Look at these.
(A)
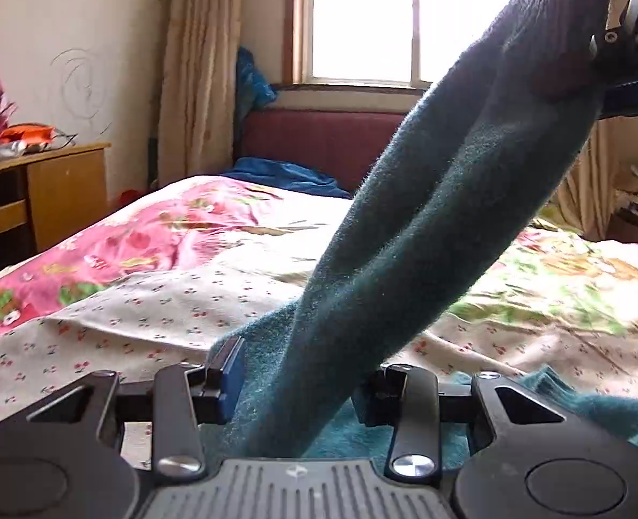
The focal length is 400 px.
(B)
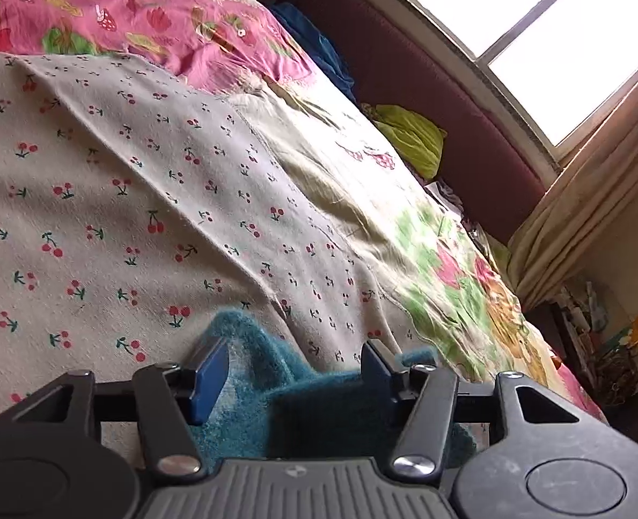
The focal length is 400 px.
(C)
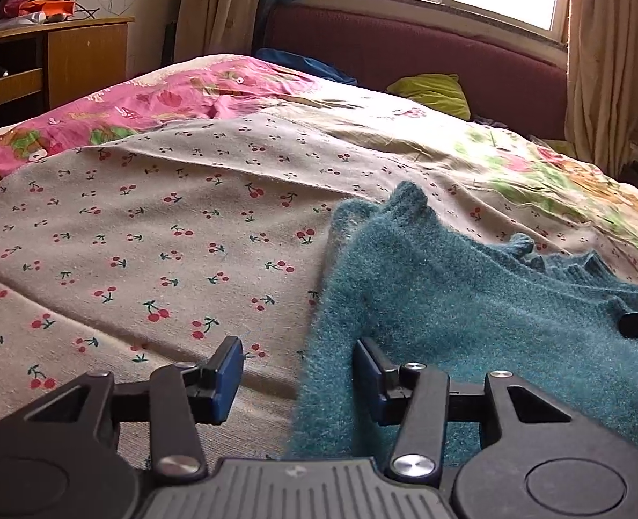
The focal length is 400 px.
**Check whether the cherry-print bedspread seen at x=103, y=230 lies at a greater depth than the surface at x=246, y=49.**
no

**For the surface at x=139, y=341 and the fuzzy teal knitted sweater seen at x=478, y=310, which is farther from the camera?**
the fuzzy teal knitted sweater seen at x=478, y=310

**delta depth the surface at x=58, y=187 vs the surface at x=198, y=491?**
approx. 9.6 inches

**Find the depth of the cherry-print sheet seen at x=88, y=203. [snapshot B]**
approx. 9.0 inches

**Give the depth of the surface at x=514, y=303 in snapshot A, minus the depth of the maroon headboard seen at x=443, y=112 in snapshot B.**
-50.5 inches

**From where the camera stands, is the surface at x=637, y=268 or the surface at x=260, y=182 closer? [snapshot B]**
the surface at x=260, y=182

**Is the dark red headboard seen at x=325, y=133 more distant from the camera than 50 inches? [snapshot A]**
yes

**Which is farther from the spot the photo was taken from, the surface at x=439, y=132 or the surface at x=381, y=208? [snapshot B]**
the surface at x=439, y=132

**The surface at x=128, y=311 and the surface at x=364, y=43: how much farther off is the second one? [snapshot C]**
approx. 63.0 inches

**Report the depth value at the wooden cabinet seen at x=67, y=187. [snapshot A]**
approx. 41.8 inches

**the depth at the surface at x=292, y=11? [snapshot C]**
approx. 72.2 inches

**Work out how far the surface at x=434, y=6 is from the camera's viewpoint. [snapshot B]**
approx. 72.5 inches

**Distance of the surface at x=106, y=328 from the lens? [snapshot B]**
approx. 7.9 inches

